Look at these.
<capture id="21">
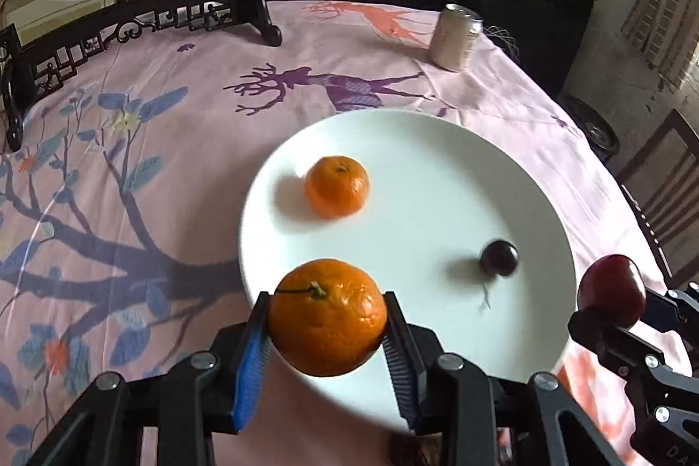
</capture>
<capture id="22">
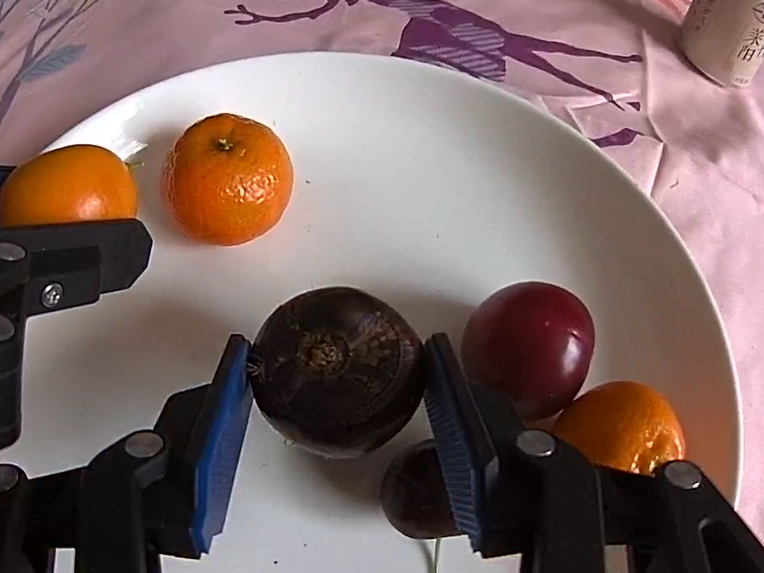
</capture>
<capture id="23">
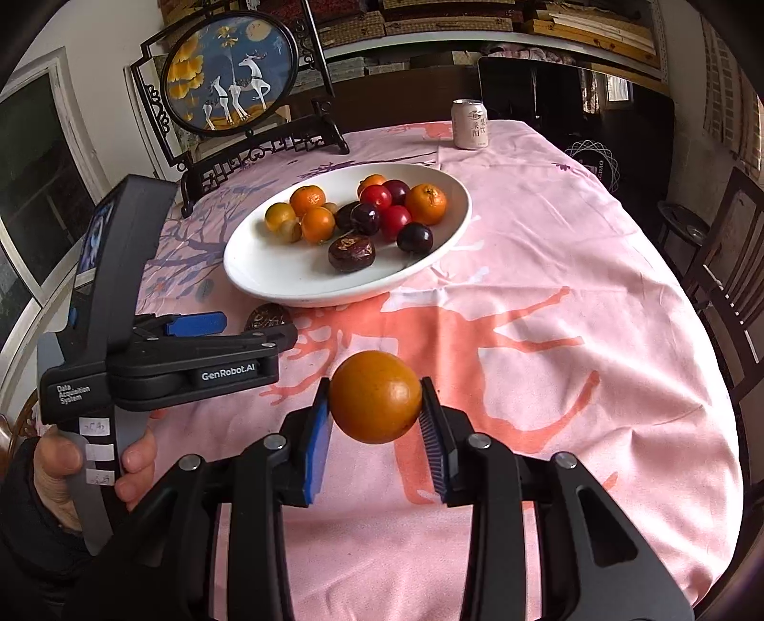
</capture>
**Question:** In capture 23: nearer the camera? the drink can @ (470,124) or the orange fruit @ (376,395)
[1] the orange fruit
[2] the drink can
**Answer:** 1

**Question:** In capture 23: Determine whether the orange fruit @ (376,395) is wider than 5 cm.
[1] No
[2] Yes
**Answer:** 1

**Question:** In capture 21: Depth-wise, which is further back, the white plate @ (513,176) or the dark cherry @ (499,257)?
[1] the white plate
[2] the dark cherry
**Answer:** 1

